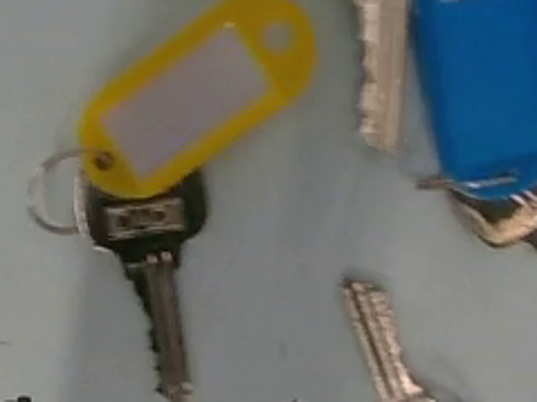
Q1. What is the depth value of the black-headed key at pixel <144, 232>?
A1. 171 mm

Q2. Hey, how wide's the yellow-tagged key at pixel <234, 68>?
A2. 21 mm

Q3. What is the depth value of the yellow-tagged key at pixel <234, 68>?
A3. 161 mm

